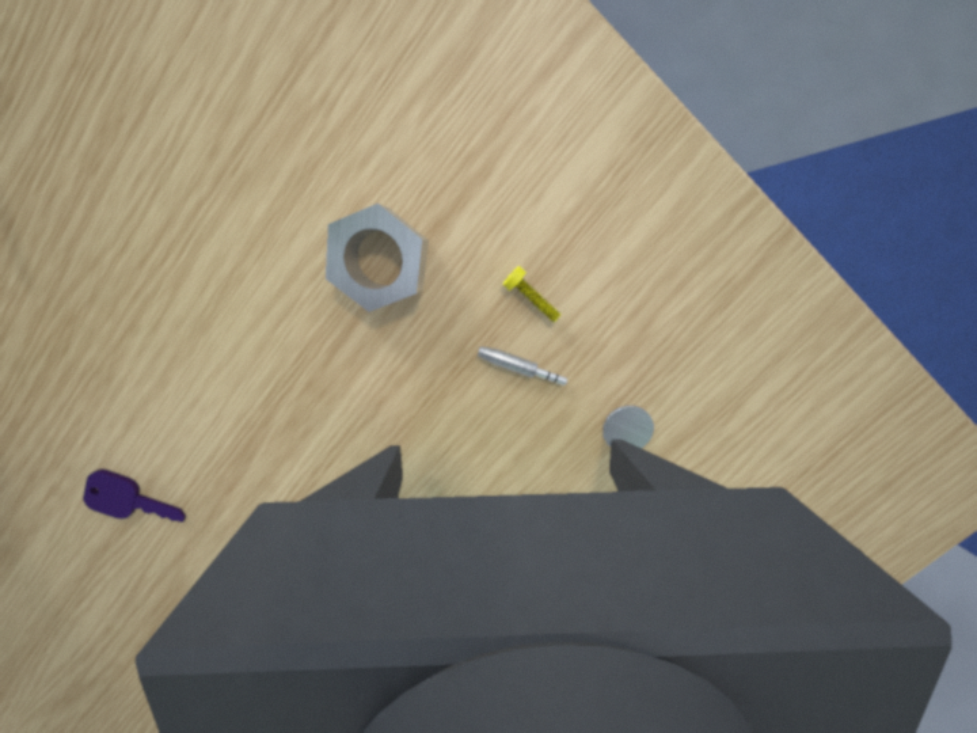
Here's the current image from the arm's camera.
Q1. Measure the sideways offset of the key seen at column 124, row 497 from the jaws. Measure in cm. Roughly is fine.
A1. Left 17 centimeters.

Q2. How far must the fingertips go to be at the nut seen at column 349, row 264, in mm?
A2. 98 millimeters.

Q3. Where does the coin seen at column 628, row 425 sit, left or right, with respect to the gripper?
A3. Right.

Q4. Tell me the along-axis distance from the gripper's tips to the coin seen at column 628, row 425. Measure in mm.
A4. 6 millimeters.

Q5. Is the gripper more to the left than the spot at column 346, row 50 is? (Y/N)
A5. N.

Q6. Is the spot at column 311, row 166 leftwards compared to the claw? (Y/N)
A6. Y.

